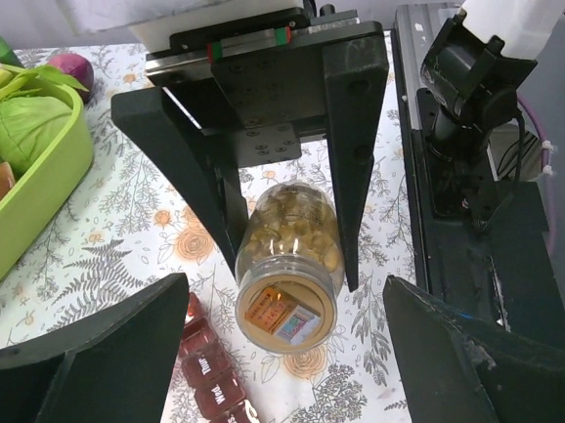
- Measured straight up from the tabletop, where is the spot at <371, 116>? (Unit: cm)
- Around 25.5 centimetres
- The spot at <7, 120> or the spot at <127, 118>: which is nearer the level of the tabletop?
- The spot at <7, 120>
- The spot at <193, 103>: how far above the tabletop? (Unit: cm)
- Around 25.1 centimetres
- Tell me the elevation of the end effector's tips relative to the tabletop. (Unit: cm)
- Around 22.2 centimetres
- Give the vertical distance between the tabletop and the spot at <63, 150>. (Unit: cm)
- Around 6.5 centimetres
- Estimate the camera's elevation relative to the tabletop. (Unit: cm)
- Around 36.0 centimetres
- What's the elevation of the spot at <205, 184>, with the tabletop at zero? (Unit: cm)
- Around 23.0 centimetres
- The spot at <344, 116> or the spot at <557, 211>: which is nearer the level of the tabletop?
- The spot at <557, 211>
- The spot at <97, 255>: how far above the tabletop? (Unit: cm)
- Around 0.0 centimetres
